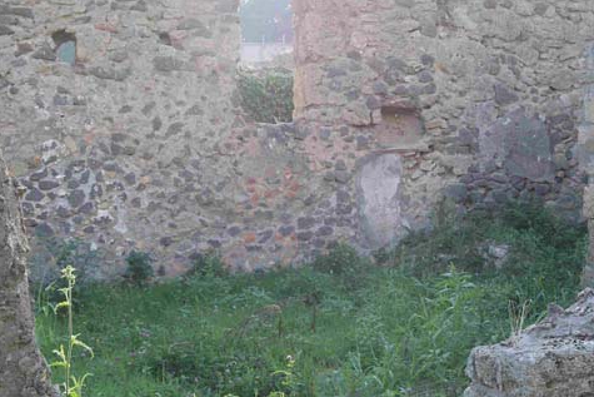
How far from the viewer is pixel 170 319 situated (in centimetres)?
775

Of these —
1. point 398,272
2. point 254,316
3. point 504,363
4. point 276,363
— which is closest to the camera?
point 504,363

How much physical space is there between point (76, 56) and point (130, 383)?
386 centimetres

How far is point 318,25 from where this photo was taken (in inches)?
382

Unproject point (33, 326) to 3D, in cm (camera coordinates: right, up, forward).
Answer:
(-74, -36, 279)

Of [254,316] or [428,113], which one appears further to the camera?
[428,113]

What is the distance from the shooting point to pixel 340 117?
32.1 ft

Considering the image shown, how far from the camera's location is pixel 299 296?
8.40 m

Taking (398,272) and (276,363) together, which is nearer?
(276,363)

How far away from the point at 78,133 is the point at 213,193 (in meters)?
1.36

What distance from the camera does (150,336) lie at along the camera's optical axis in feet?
23.5

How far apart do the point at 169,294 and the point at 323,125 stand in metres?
2.36

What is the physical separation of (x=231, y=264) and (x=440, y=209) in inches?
90.4

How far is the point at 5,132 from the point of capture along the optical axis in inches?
340

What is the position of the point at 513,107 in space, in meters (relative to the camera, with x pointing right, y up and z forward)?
(2.36, 1.00, 10.55)

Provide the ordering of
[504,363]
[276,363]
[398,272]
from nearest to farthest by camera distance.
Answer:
[504,363]
[276,363]
[398,272]

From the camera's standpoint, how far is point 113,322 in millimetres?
7608

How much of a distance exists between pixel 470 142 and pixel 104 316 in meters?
4.49

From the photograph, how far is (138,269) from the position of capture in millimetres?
8912

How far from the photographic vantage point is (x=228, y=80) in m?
9.33

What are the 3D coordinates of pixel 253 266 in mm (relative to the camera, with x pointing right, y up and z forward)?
(-415, -644, 9420)

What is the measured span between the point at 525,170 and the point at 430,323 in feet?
13.6

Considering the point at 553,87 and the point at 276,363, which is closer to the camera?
the point at 276,363
